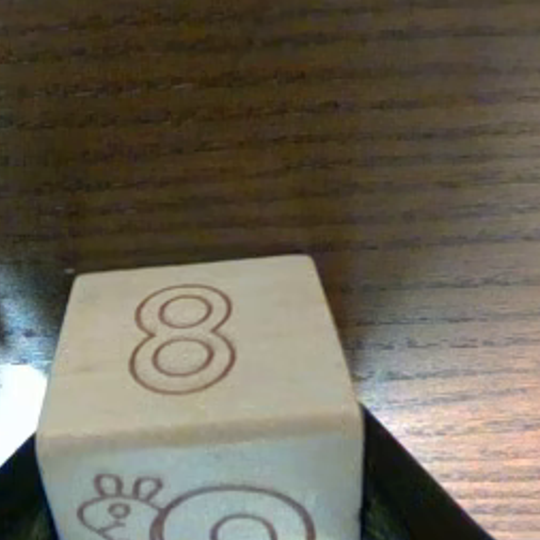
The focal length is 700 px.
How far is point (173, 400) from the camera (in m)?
0.068
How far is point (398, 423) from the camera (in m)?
0.102
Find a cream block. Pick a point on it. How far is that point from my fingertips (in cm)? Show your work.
Where the fingertips would meet: at (197, 460), depth ≈ 9.5 cm
Cream block: at (197, 440), depth ≈ 6.5 cm
Ahead = object depth - fingertip depth = 6.5 - 9.5 = -3.0 cm
Right of the fingertips ≈ 0.0 cm
Down from the fingertips ≈ -1.3 cm
Straight-line distance = √(ahead² + right² + down²) = √((-3.0)² + 0.0² + (-1.3)²) = 3.3 cm
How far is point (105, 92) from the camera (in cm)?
7.9
